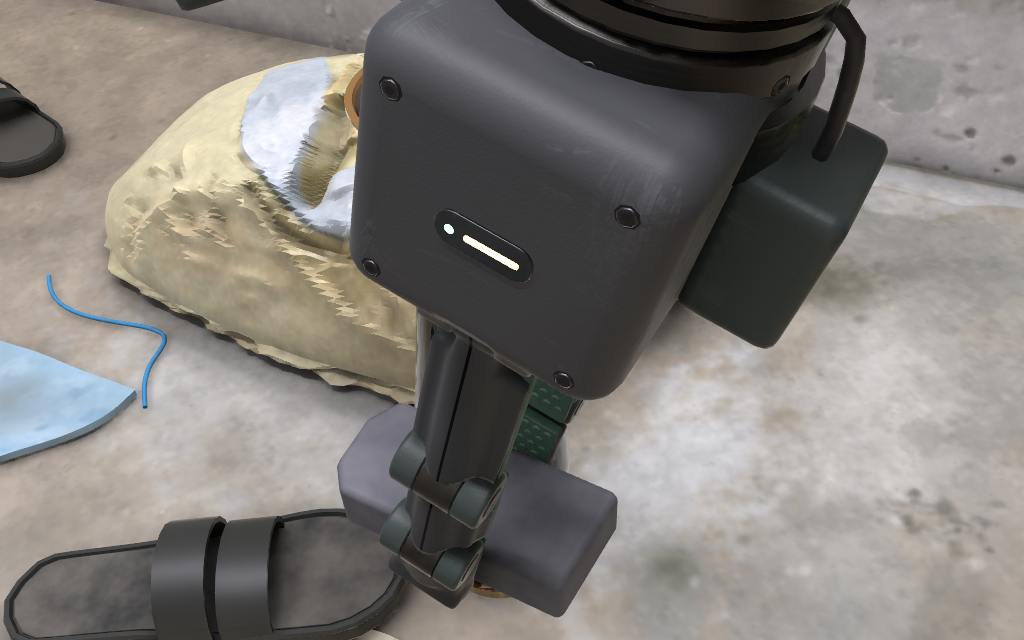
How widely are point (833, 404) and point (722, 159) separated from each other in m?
0.60

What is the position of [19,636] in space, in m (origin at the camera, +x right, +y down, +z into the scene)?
(-0.294, 0.189, 0.583)

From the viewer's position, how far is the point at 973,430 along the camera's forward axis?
0.69 metres

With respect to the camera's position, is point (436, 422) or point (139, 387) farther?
point (139, 387)

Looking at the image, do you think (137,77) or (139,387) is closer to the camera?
(139,387)

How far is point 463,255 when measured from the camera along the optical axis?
168 millimetres

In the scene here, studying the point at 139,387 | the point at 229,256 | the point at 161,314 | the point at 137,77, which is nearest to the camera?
the point at 229,256

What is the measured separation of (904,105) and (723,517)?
17.88 inches

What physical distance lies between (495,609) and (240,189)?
0.34 meters

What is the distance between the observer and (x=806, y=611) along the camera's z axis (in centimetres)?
59.2

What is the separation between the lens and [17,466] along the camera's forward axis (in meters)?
0.71

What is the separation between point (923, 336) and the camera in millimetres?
754

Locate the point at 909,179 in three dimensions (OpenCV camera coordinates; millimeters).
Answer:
(366, -129, 900)

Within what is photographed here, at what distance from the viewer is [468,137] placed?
149 mm

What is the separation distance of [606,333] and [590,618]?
0.47 meters

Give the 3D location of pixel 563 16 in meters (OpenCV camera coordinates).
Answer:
(0.008, -0.046, 0.147)

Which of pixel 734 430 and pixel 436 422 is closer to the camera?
pixel 436 422

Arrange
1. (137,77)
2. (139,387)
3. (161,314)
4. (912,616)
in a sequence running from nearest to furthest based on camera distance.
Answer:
(912,616), (139,387), (161,314), (137,77)

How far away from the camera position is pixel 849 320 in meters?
0.77

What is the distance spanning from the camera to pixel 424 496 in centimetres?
24.1

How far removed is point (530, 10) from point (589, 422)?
57.5 centimetres

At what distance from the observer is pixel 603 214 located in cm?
14.5

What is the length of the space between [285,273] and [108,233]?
0.833 ft
